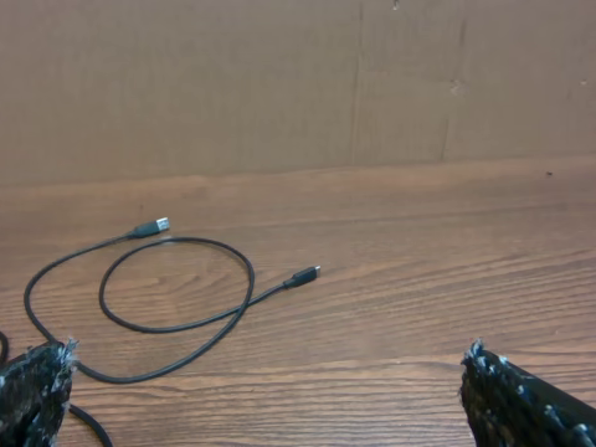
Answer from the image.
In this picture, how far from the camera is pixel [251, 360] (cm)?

About 30.7cm.

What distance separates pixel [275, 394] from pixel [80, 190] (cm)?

Best guess: 45.5cm.

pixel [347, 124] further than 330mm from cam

yes

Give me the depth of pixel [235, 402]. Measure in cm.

The camera is 27.5cm from pixel [235, 402].

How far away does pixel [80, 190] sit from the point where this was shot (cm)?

Depth: 57.3cm.

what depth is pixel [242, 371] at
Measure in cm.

Its depth is about 29.7cm.

